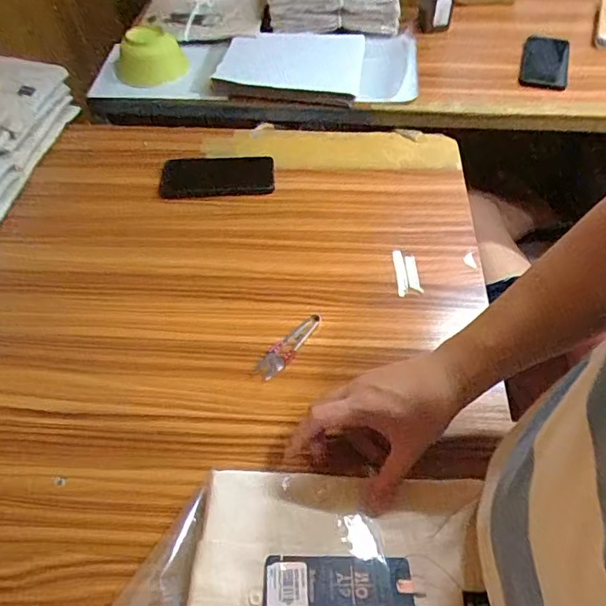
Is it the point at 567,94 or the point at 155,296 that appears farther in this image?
the point at 567,94

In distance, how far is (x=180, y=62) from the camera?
3.155ft

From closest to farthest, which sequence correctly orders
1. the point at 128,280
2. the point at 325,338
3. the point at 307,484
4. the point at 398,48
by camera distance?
1. the point at 307,484
2. the point at 325,338
3. the point at 128,280
4. the point at 398,48

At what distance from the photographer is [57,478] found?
50.0cm

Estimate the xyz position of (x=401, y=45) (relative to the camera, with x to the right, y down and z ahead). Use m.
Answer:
(0.199, -0.521, 1.040)

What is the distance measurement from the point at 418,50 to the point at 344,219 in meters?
0.525

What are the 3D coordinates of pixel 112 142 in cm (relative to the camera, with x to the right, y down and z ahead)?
(-31.0, -26.2, 83.8)

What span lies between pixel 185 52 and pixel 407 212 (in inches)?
22.24

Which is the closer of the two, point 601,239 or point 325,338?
point 601,239

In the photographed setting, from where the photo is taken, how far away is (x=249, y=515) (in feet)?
1.482

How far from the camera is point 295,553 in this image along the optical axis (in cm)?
43.4

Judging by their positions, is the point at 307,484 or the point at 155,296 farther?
the point at 155,296

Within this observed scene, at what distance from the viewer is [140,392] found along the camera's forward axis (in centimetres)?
56.0

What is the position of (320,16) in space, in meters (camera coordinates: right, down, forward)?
(0.036, -0.579, 1.038)

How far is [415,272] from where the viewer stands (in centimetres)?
66.2

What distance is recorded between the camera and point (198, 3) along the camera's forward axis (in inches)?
43.89

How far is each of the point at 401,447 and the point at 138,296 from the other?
1.230 feet

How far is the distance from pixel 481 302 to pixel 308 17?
75.3cm

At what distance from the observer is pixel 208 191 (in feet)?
2.472

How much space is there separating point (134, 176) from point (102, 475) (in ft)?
1.500

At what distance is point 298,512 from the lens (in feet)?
1.496

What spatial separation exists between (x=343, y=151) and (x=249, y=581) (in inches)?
24.59

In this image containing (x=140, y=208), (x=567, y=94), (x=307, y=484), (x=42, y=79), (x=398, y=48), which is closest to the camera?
(x=307, y=484)
